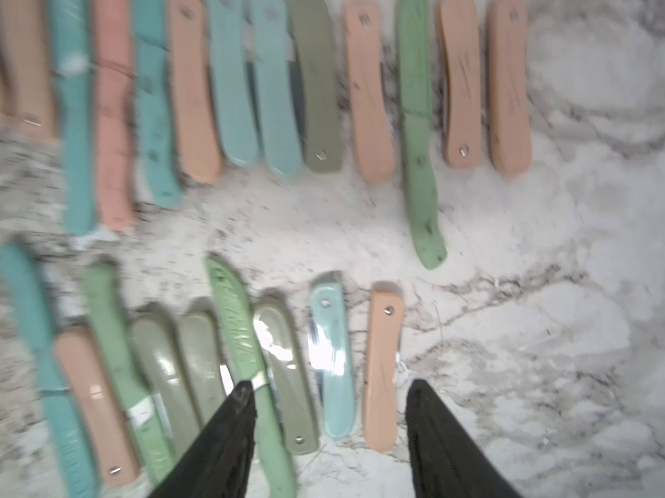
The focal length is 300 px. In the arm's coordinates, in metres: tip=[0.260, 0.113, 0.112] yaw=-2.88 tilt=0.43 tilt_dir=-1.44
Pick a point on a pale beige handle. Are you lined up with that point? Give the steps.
Pale beige handle: at (385, 302)
Where the gripper would land: (315, 306)
Offset right in the image ≈ 0.046 m
Offset up in the image ≈ 0.001 m
Image right, in the arm's axes = (cos(yaw), sin(yaw)) = (cos(-2.88), sin(-2.88)) = (-0.966, -0.259)
Image up, in the arm's axes = (-sin(yaw), cos(yaw)) = (0.259, -0.966)
Move = offset right * image right + offset up * image up = 0.046 * (-0.966, -0.259) + 0.001 * (0.259, -0.966) = (-0.044, -0.013) m
New position = tip + move = (0.260, 0.113) + (-0.044, -0.013) = (0.216, 0.100) m
Length of the move = sqrt((-0.044)^2 + (-0.013)^2) = 0.046 m
Lined up (within 0.02 m)? 0.046 >= 0.02, so no
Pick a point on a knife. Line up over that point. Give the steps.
Knife: at (412, 8)
Where the gripper would land: (315, 306)
Offset right in the image ≈ 0.057 m
Offset up in the image ≈ 0.171 m
Image right, in the arm's axes = (cos(yaw), sin(yaw)) = (cos(-2.88), sin(-2.88)) = (-0.966, -0.259)
Image up, in the arm's axes = (-sin(yaw), cos(yaw)) = (0.259, -0.966)
Move = offset right * image right + offset up * image up = 0.057 * (-0.966, -0.259) + 0.171 * (0.259, -0.966) = (-0.011, -0.180) m
New position = tip + move = (0.260, 0.113) + (-0.011, -0.180) = (0.249, -0.067) m
Length of the move = sqrt((-0.011)^2 + (-0.180)^2) = 0.180 m
Lined up to begin with (within 0.02 m)? 0.180 >= 0.02, so no
